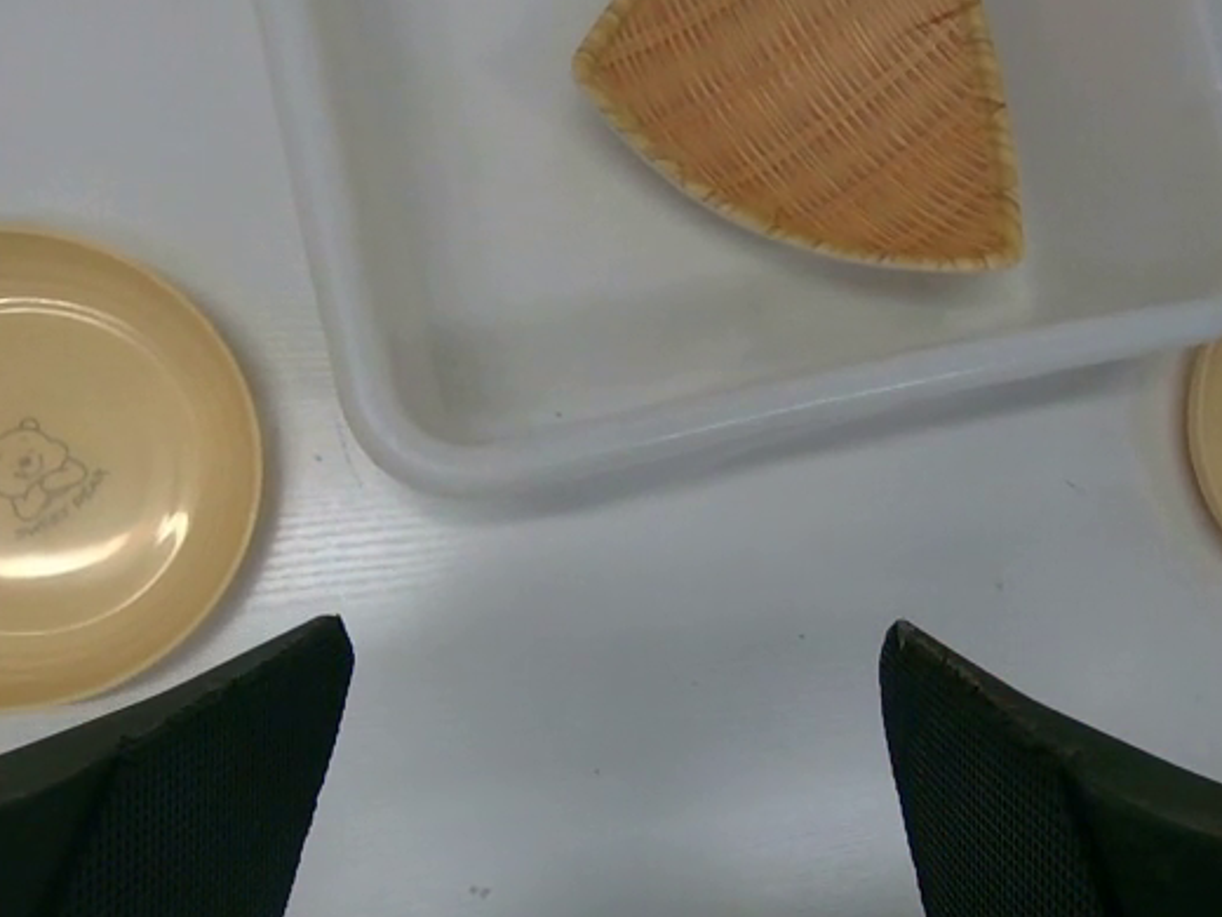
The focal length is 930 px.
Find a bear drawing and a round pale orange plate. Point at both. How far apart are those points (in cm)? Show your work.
Bear drawing: pixel (31, 469), depth ≈ 39.2 cm
Round pale orange plate: pixel (78, 433), depth ≈ 39.6 cm
Difference in the image plane ≈ 2.4 cm
Depth difference = 39.6 - 39.2 = 0.4 cm
Total distance = sqrt(difference in the image plane^2 + depth difference^2) = sqrt(2.4^2 + 0.4^2) = 2.4 cm
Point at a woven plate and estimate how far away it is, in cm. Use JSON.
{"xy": [816, 97], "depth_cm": 45.3}
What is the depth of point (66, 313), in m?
0.398
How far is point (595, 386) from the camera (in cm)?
44.7
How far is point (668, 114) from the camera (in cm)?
42.8
